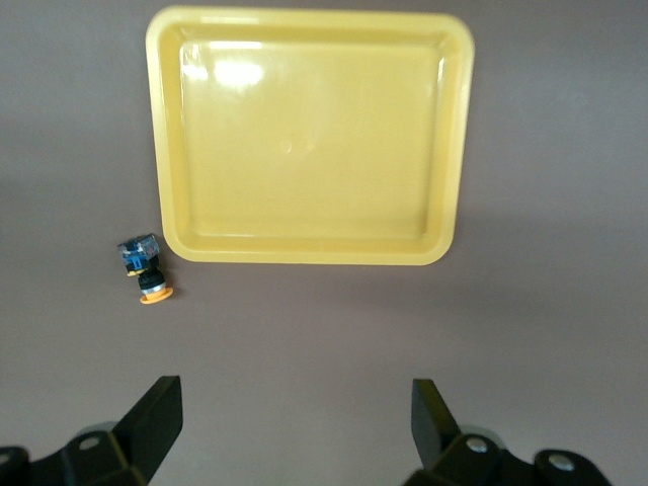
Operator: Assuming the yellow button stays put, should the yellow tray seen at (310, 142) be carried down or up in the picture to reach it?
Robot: Down.
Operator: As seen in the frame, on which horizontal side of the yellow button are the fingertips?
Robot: Right.
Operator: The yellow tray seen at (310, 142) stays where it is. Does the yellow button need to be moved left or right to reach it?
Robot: Right.
